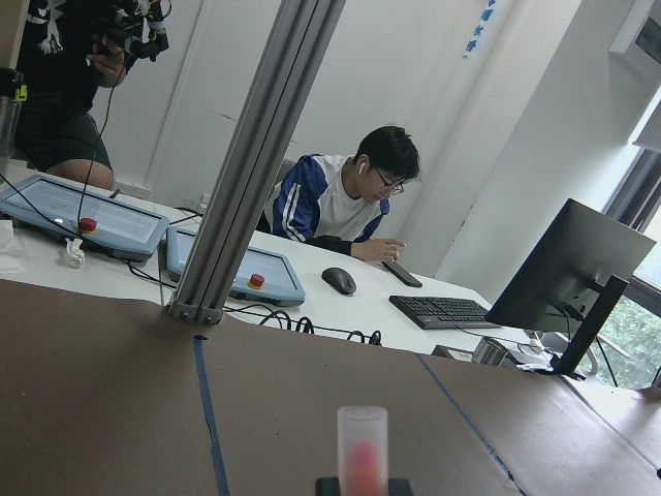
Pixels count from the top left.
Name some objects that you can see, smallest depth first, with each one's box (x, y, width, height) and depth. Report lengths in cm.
- aluminum extrusion post: [168, 0, 177, 323], 52.8 cm
- silver metal cup: [472, 337, 35, 29], 99.6 cm
- black computer monitor: [485, 198, 170, 177], 112.8 cm
- black computer mouse: [321, 267, 35, 29], 125.5 cm
- black keyboard: [389, 296, 109, 34], 132.2 cm
- black smartphone: [382, 261, 40, 26], 161.9 cm

